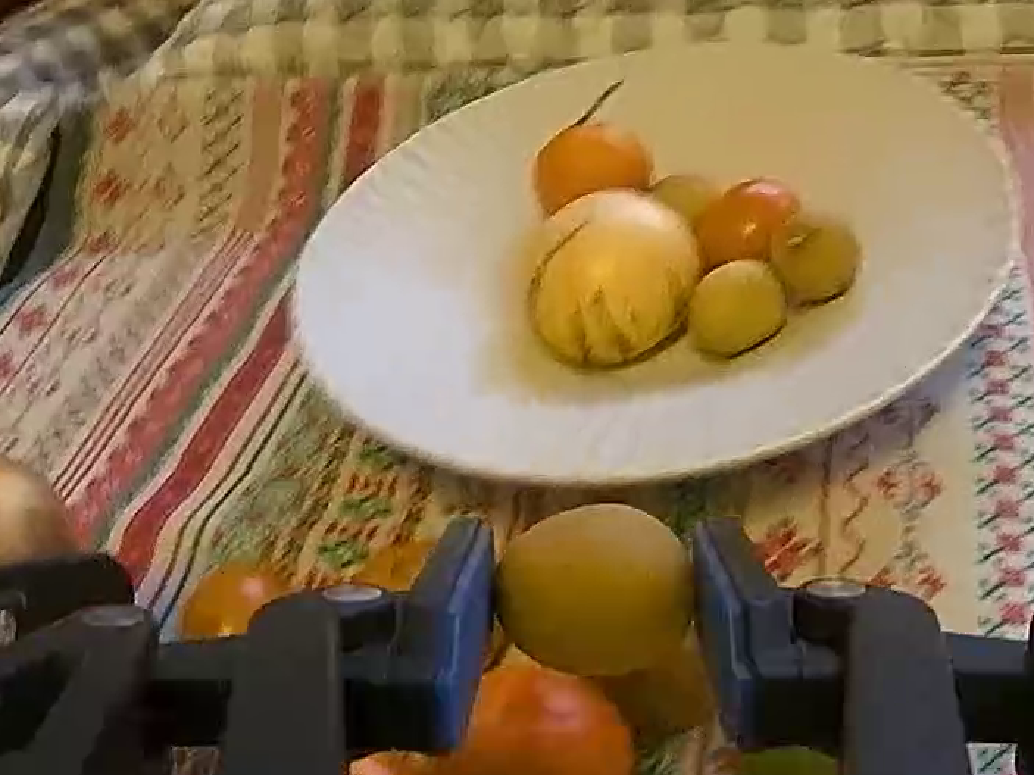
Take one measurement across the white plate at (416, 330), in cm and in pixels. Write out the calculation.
True span ≈ 20.6 cm
Edge pixels: (294, 312), (1014, 217)
Span in pixels = √((1014 - 294)² + (312 - 217)²) = 726 px
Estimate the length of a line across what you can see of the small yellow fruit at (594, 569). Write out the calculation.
True span ≈ 2.2 cm
Edge pixels: (594, 505), (594, 677)
Span in pixels = 677 - 505 = 172 px
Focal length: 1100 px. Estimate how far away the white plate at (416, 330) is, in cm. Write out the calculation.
Depth = focal length × true span / span in pixels = 1100 × 20.6 / 726 = 31.2 cm
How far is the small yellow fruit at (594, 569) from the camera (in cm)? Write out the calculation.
Depth = focal length × true span / span in pixels = 1100 × 2.2 / 172 = 14.1 cm
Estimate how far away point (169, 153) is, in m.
0.465
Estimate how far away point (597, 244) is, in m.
0.308
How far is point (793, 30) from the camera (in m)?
0.415
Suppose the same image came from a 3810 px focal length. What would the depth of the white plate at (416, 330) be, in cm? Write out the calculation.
Depth = focal length × true span / span in pixels = 3810 × 20.6 / 726 = 108.1 cm
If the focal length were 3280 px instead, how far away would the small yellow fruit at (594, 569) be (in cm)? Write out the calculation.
Depth = focal length × true span / span in pixels = 3280 × 2.2 / 172 = 42.0 cm
